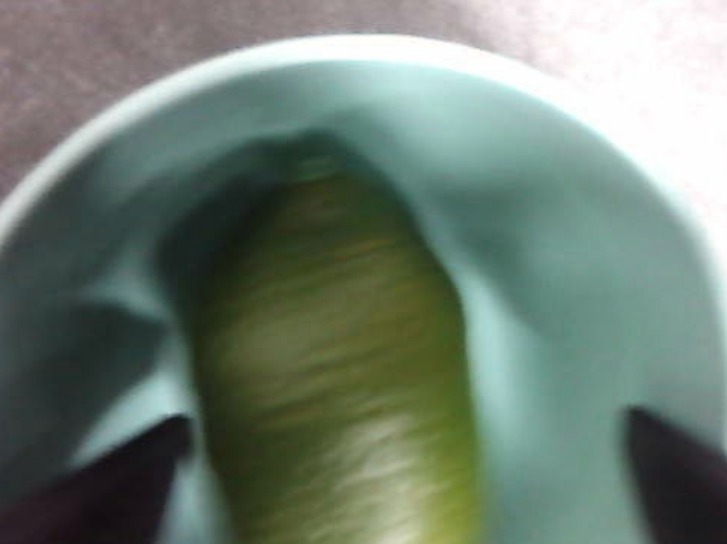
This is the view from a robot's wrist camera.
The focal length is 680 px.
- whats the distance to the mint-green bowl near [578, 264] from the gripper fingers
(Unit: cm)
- roughly 4.6 cm
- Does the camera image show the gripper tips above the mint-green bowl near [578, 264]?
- no
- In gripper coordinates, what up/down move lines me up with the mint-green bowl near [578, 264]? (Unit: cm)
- 2.4 cm up
